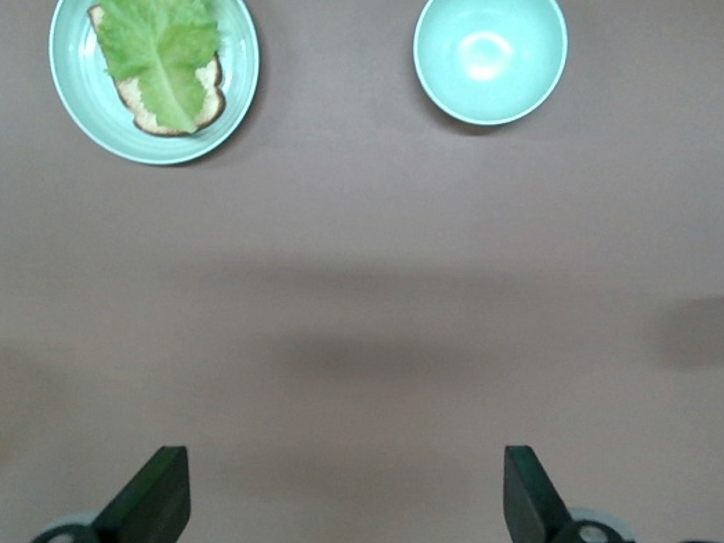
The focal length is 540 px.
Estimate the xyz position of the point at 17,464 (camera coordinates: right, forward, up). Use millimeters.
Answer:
(-391, 624, -219)

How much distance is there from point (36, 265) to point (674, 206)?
672 millimetres

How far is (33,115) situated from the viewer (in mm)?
549

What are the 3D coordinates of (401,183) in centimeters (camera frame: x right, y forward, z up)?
(4.0, 54.4, 9.0)

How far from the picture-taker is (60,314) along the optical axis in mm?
587

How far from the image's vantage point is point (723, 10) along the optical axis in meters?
0.498

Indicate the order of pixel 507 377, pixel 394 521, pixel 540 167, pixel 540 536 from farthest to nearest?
pixel 394 521
pixel 507 377
pixel 540 167
pixel 540 536

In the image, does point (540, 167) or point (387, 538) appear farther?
point (387, 538)

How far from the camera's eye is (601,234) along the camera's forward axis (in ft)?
1.784

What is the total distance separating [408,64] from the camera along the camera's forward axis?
0.522m

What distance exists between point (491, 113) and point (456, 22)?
0.300ft

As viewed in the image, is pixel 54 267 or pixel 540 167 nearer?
pixel 540 167

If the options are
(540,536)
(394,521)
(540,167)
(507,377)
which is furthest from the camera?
(394,521)

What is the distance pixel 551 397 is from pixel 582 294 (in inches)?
4.62

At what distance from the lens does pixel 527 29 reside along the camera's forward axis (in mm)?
487

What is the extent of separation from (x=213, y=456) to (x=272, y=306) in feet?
0.620

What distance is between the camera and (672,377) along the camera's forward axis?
56.9 centimetres

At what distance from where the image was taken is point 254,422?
0.600 m

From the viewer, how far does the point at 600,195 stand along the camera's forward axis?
53.7 cm

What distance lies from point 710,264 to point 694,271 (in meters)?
0.018

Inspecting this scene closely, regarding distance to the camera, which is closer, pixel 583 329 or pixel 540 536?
pixel 540 536

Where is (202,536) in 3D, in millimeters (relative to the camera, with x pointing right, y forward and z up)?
(-184, 630, -306)

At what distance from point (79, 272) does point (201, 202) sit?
154 millimetres
